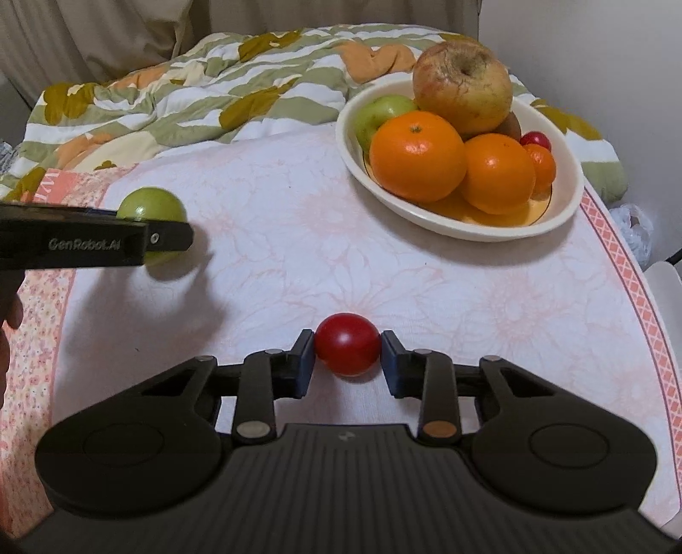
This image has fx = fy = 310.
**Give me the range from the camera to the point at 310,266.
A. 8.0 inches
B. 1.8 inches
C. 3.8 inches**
A.

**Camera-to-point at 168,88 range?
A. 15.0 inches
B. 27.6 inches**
B.

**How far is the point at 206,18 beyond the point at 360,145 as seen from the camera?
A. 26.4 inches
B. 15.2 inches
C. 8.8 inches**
A.

